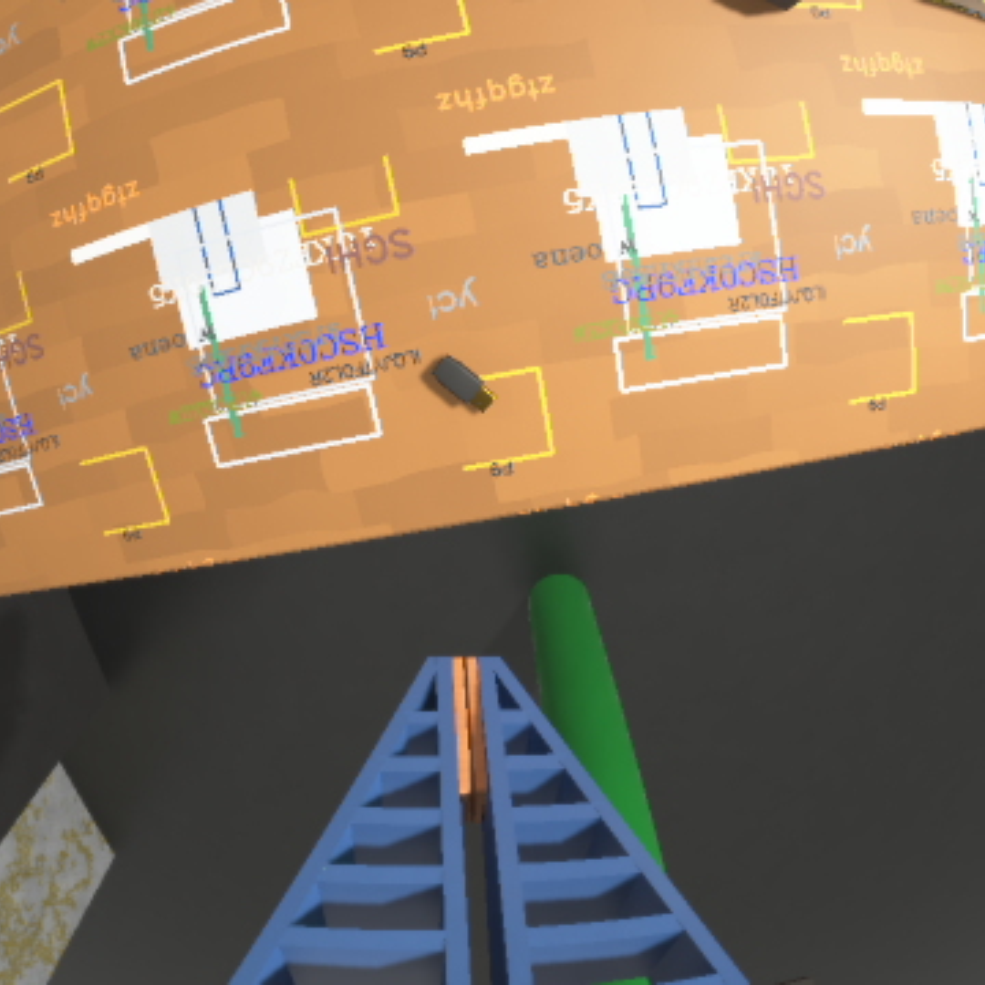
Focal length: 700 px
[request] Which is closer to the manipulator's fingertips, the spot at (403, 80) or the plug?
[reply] The plug.
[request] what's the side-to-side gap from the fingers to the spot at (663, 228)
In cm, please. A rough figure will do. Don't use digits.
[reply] Eight centimetres to the right.
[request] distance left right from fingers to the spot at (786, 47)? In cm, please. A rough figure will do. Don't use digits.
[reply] Thirteen centimetres to the right.
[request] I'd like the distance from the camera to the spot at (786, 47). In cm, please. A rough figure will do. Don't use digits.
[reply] Twenty centimetres.
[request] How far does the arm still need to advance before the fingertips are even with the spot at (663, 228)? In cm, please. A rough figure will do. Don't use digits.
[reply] Sixteen centimetres.
